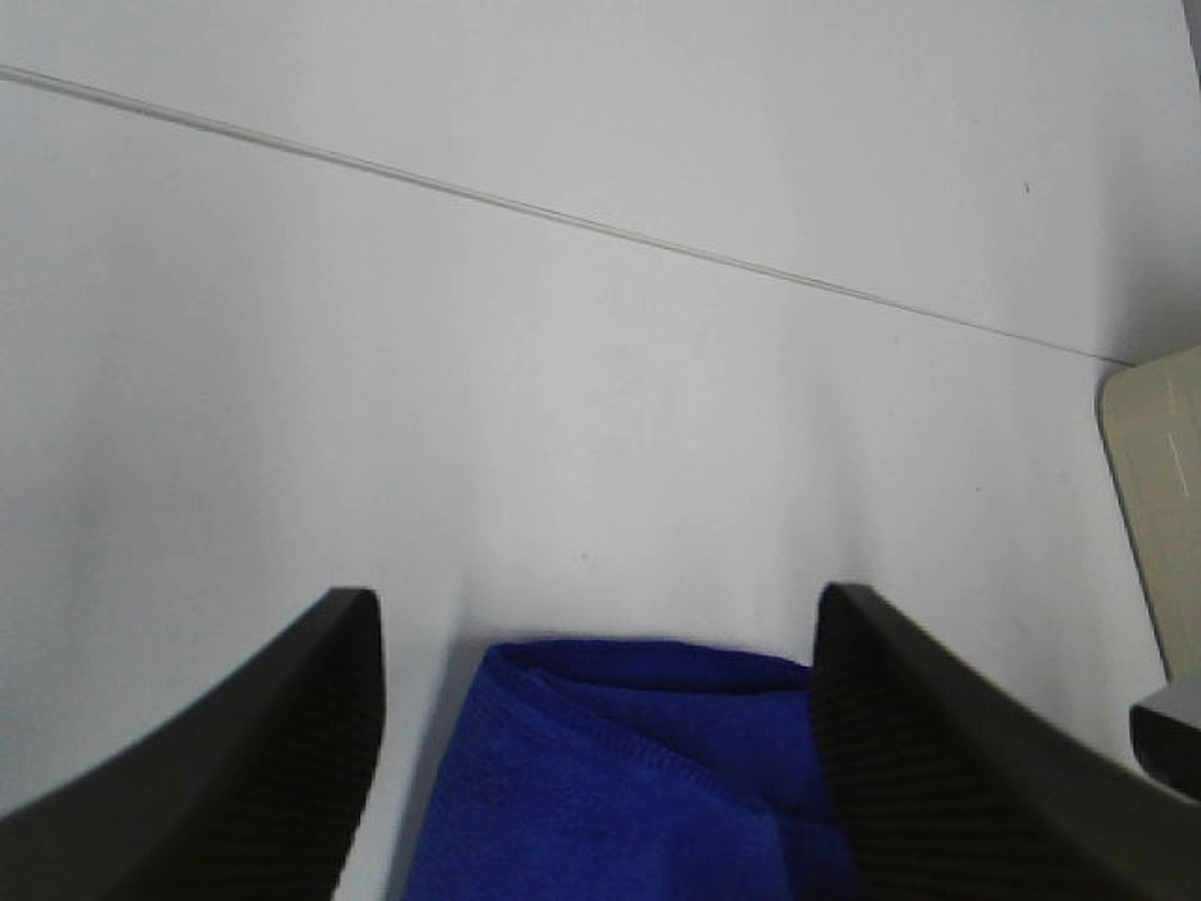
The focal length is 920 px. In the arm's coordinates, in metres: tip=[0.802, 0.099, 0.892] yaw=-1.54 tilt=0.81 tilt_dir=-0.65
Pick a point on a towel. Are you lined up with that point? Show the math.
Towel: pixel (620, 791)
Going straight down, the gripper lands at: (247, 639)
Gap right in the picture ≈ 0.092 m
Gap up in the picture ≈ -0.040 m
Picture right, in the arm's axes = (cos(yaw), sin(yaw)) = (cos(-1.54), sin(-1.54)) = (0.031, -1.000)
Picture up, in the arm's axes = (-sin(yaw), cos(yaw)) = (1.000, 0.031)
Move = gap right × picture right + gap up × picture up = 0.092 × (0.031, -1.000) + (-0.040) × (1.000, 0.031) = (-0.037, -0.093) m
Target = tip + move = (0.802, 0.099) + (-0.037, -0.093) = (0.765, 0.006) m
Distance to move = √((-0.037)² + (-0.093)²) = 0.100 m
Lined up (within 0.02 m)? 0.100 ≥ 0.02, so no
